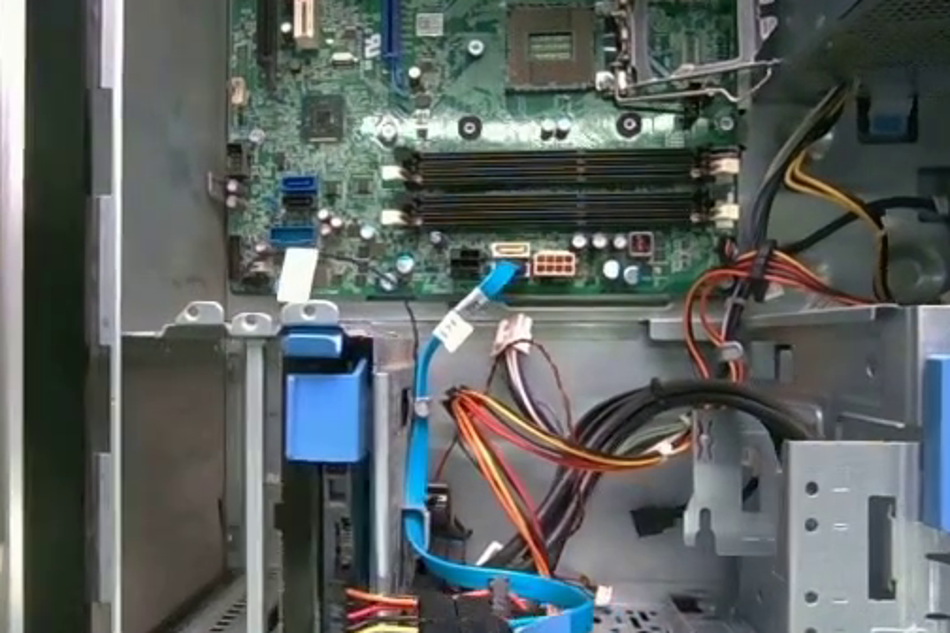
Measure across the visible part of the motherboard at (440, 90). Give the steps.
Real size ≈ 24.1 cm
Endpoints: (229, 90), (743, 90)
Apparent size = 743 − 229 = 514 px
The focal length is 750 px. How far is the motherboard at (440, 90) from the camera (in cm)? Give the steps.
Depth = focal length × real size ÷ apparent size = 750 × 24.1 ÷ 514 = 35.2 cm
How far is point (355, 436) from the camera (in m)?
0.22
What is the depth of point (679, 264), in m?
0.35
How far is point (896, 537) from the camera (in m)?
0.20
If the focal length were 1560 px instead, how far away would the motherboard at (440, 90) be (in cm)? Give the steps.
Depth = focal length × real size ÷ apparent size = 1560 × 24.1 ÷ 514 = 73.1 cm
